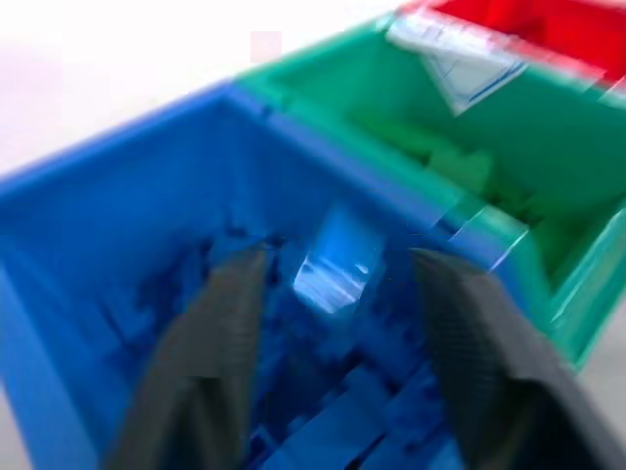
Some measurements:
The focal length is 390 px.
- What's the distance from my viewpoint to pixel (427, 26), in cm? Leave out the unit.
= 22.9
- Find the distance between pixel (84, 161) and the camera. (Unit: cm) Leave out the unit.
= 14.5
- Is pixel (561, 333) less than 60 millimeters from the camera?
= no
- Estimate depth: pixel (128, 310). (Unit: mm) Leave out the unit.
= 170
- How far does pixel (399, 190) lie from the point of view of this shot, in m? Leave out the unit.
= 0.133
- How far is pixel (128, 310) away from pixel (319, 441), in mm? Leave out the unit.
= 99
